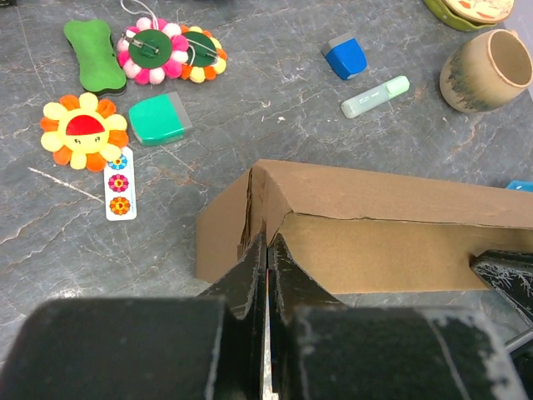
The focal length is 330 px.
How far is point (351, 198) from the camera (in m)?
0.144
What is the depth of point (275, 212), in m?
0.134
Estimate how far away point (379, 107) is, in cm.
44.1
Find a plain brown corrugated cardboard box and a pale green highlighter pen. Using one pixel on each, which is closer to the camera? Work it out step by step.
Plain brown corrugated cardboard box: at (315, 202), depth ≈ 13.0 cm
Pale green highlighter pen: at (393, 87), depth ≈ 43.4 cm
Comparison: 13.0 < 43.4
Answer: plain brown corrugated cardboard box
